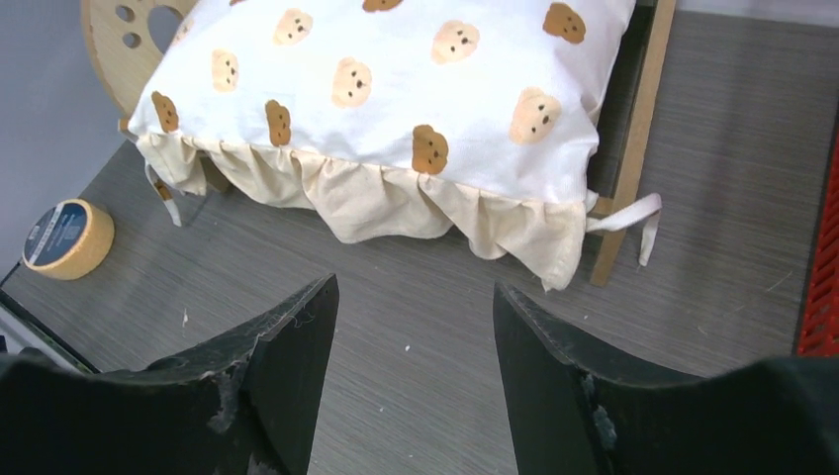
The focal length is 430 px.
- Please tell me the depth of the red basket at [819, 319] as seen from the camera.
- ~31.2 centimeters.
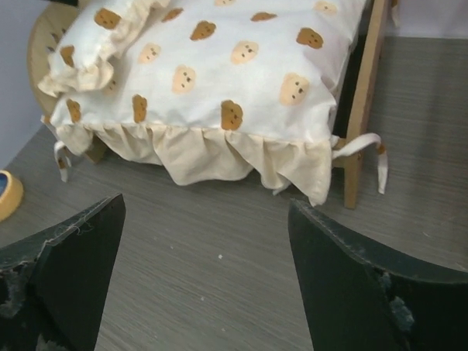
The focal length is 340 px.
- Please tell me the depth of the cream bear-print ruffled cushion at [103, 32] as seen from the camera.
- ~46.4 centimeters.
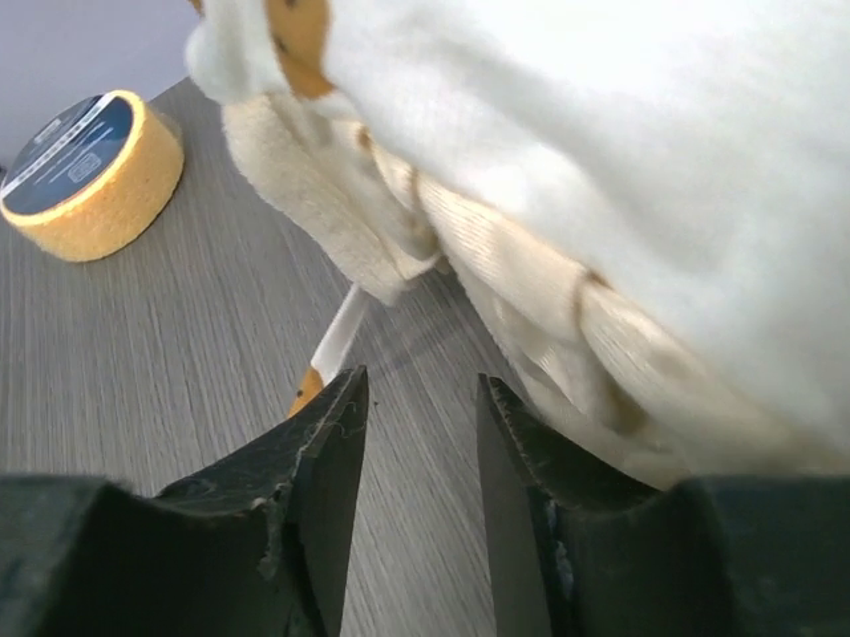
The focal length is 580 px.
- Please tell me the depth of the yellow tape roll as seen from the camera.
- ~31.5 centimeters.
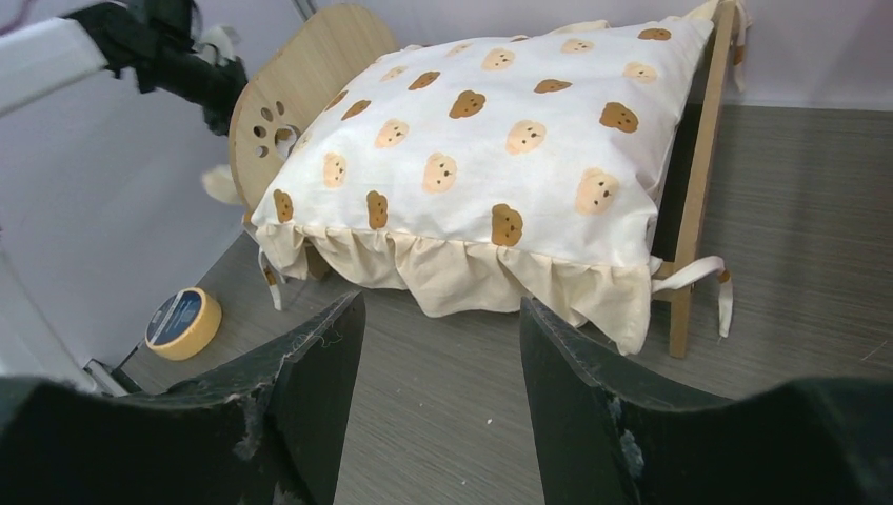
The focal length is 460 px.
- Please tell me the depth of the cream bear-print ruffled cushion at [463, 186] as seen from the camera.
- ~40.8 centimeters.
